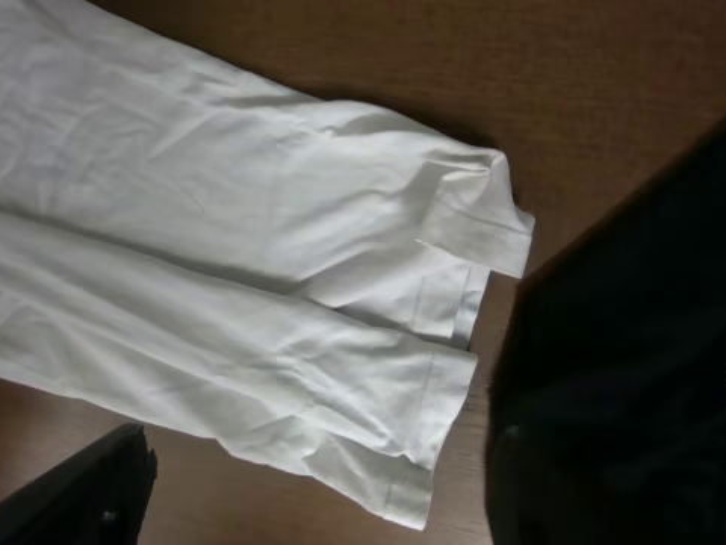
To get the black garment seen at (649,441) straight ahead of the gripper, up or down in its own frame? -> down
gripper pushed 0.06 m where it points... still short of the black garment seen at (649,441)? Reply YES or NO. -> YES
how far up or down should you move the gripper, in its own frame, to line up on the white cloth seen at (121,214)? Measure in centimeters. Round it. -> down: 3
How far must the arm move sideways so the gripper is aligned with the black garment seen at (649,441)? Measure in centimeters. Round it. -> right: 19
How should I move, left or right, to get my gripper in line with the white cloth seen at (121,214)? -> left
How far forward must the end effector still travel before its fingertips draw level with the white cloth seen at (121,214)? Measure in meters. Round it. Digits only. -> 0.24
